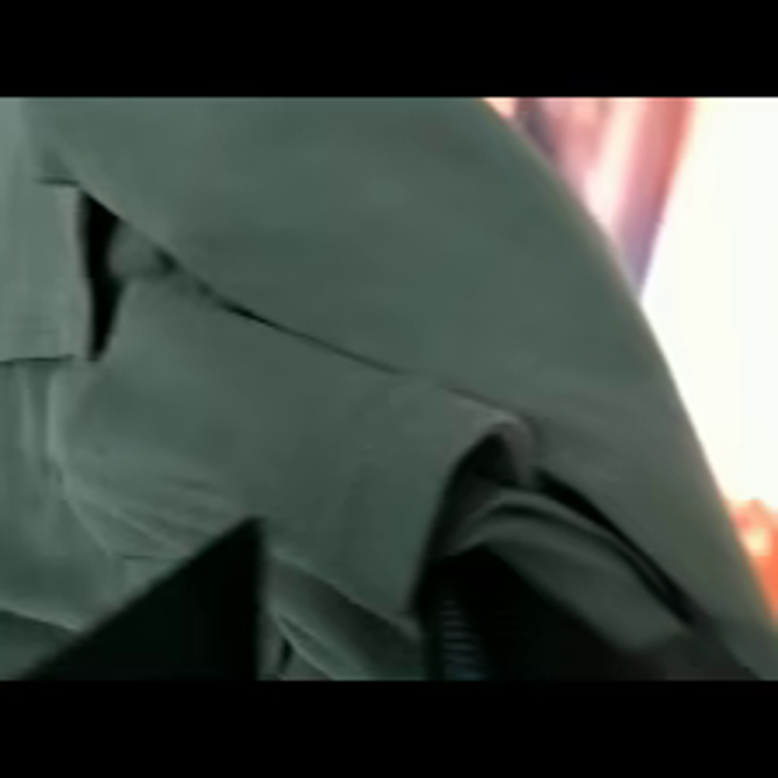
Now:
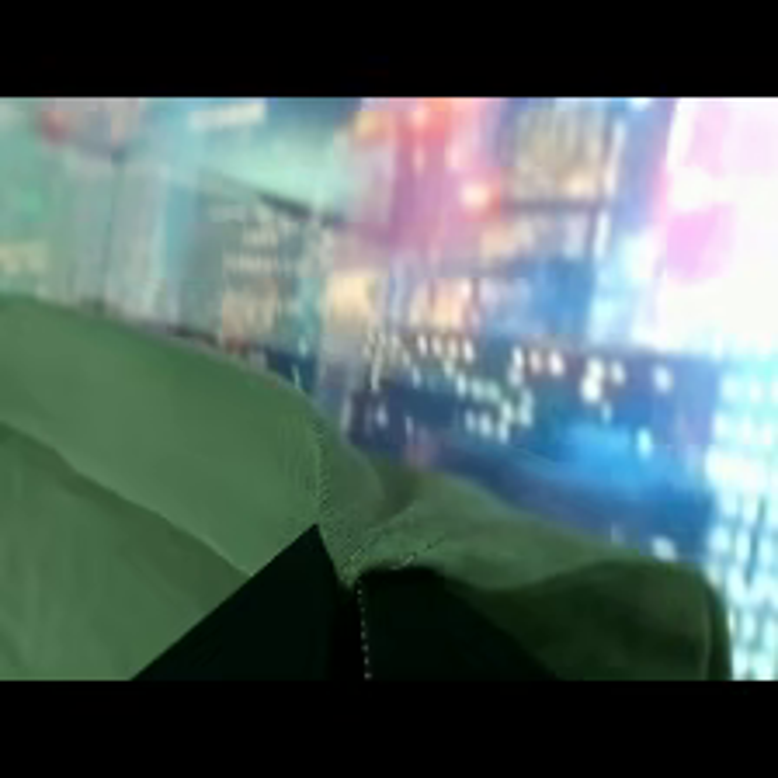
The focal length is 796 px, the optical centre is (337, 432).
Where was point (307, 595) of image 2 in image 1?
on the gripper
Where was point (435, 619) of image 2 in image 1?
on the gripper
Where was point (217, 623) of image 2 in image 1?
on the gripper
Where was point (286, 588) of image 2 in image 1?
on the gripper
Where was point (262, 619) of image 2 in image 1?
on the gripper
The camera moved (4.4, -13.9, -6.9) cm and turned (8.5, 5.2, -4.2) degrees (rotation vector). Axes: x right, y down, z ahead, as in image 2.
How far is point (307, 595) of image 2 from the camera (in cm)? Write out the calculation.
Match in image 1: it moves with the camera, so can't triangulate
Estimated depth ~ 14.8 cm
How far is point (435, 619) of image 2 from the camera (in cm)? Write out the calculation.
Match in image 1: it moves with the camera, so can't triangulate
Estimated depth ~ 13.8 cm
